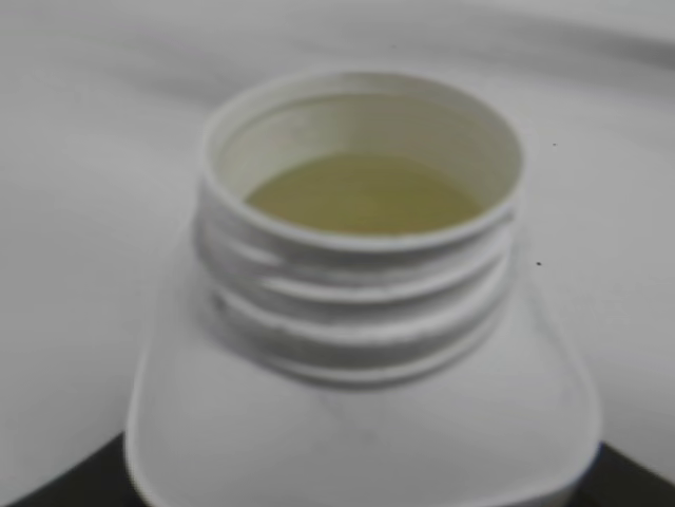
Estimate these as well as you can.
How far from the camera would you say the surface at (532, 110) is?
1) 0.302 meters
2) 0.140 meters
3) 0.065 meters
1) 0.302 meters
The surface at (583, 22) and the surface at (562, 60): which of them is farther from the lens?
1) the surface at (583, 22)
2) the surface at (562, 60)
1) the surface at (583, 22)
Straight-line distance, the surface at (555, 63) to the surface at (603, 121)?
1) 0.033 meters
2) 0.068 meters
2) 0.068 meters
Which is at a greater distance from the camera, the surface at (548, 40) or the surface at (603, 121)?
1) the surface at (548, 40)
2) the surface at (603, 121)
1) the surface at (548, 40)
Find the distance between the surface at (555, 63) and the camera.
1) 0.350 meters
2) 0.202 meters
1) 0.350 meters
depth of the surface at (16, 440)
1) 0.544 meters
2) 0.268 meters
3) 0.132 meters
3) 0.132 meters
